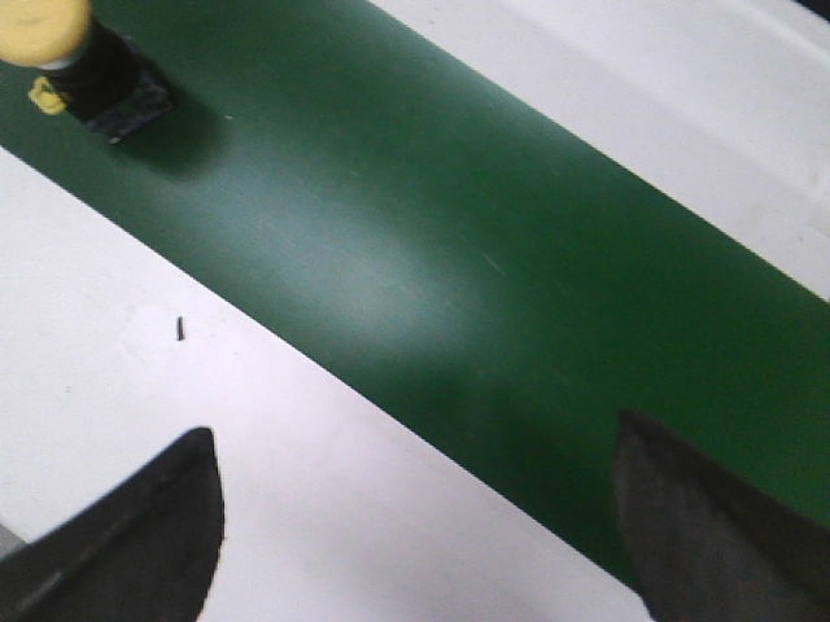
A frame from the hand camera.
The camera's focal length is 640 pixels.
**If a crop box centered on the green conveyor belt seen at (485, 275) were slid until it was centered on the yellow button seen at (42, 31), would it slide left or right?**
Left.

**Scanning the photo from its right edge to its left, does the centre come before or after the yellow button seen at (42, 31)?**
Before.

